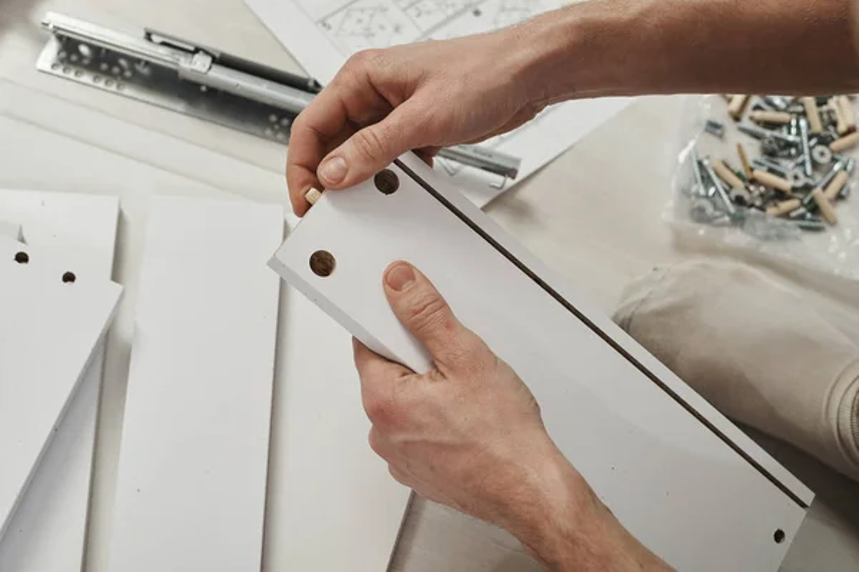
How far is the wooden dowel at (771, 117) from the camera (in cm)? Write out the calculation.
Opposite edges: (750, 114), (792, 119)
Physical span ≈ 5.4 cm
Span in the image = √((792 − 750)² + (119 − 114)²) = 42 px
Focal length ≈ 750 px
Depth = focal length × physical span ÷ span in the image = 750 × 5.4 ÷ 42 = 96.4 cm
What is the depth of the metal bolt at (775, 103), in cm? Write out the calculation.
Opposite edges: (762, 100), (789, 103)
Physical span ≈ 3.5 cm
Span in the image = √((789 − 762)² + (103 − 100)²) = 27 px
Depth = focal length × physical span ÷ span in the image = 750 × 3.5 ÷ 27 = 97.2 cm
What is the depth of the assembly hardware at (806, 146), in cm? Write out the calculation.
Opposite edges: (801, 115), (810, 177)
Physical span ≈ 7.9 cm
Span in the image = √((810 − 801)² + (177 − 115)²) = 63 px
Depth = focal length × physical span ÷ span in the image = 750 × 7.9 ÷ 63 = 94.0 cm
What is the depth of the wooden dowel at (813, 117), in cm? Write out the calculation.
Opposite edges: (807, 96), (819, 132)
Physical span ≈ 4.9 cm
Span in the image = √((819 − 807)² + (132 − 96)²) = 38 px
Depth = focal length × physical span ÷ span in the image = 750 × 4.9 ÷ 38 = 96.7 cm
